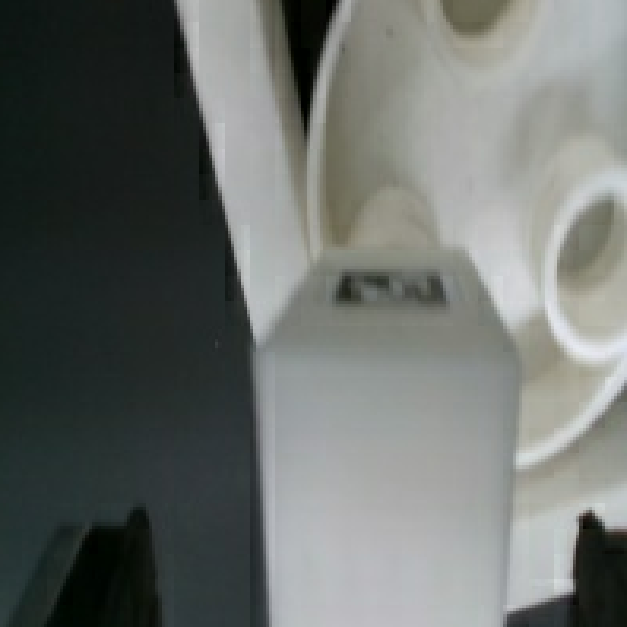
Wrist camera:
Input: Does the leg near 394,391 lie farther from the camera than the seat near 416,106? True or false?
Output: False
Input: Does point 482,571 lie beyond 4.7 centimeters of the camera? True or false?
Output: True
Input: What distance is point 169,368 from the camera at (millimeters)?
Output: It's about 191 millimeters away.
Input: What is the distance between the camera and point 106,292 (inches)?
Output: About 7.3 inches.
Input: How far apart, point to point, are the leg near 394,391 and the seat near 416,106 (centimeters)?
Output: It comes to 9.4 centimeters.
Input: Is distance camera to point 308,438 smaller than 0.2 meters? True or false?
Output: True
